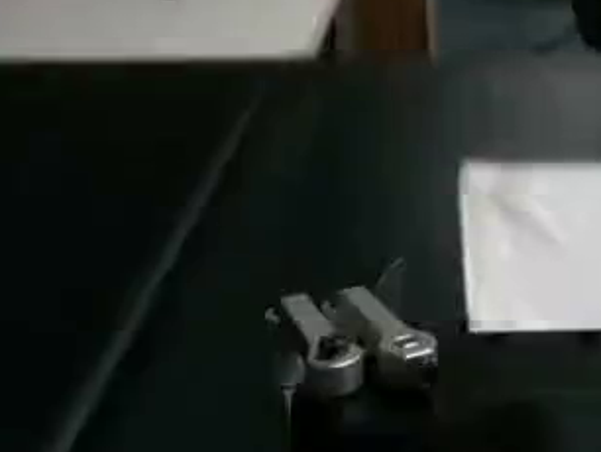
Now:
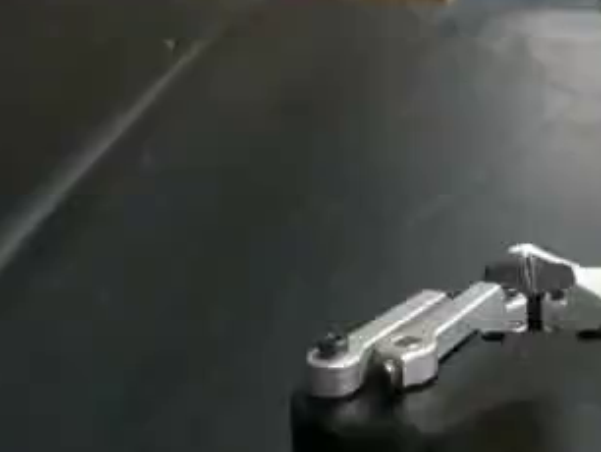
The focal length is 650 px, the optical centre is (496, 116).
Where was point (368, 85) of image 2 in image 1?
[370, 132]
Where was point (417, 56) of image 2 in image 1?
[403, 106]
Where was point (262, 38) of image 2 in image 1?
[291, 101]
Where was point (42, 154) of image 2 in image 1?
[165, 197]
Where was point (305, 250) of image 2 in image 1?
[341, 244]
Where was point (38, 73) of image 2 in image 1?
[144, 142]
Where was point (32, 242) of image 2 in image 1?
[178, 251]
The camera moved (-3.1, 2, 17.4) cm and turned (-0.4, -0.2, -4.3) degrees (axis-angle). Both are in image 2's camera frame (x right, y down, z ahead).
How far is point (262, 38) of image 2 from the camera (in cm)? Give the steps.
Match in image 1: (291, 101)
Lens distortion: small
Without the rotation = (291, 101) rotated by (0.4, 0.2, 4.3) degrees = (295, 81)
Parallax in y = 81 - 38 = 43 px
Pixels from centre = 81 - 116 = -35 px
Depth = (focal length * move down - pixels from centre * move ahead) / parallax = (650 * 2 - (-35) * 17.4) / 43 = (1300 - (-609)) / 43 = 1909 / 43 = 44.4 cm
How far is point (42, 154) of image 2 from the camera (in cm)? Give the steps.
Match in image 1: (165, 197)
Lens distortion: small
Without the rotation = (165, 197) rotated by (0.4, 0.2, 4.3) degrees = (163, 167)
Parallax in x = 163 - 42 = 121 px
Pixels from centre = 163 - 496 = -333 px
Depth = (focal length * move right - pixels from centre * move ahead) / parallax = (650 * (-3.1) - (-333) * 17.4) / 121 = (-2015 - (-5794.2)) / 121 = 3779.2 / 121 = 31.2 cm
